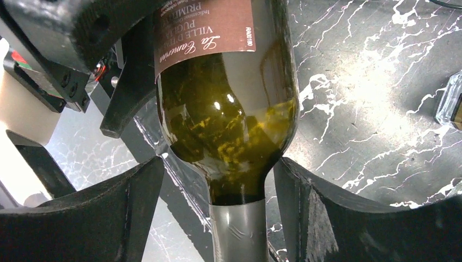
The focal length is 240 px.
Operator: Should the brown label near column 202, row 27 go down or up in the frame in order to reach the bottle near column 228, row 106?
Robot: down
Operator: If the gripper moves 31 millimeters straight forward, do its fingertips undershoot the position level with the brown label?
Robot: No
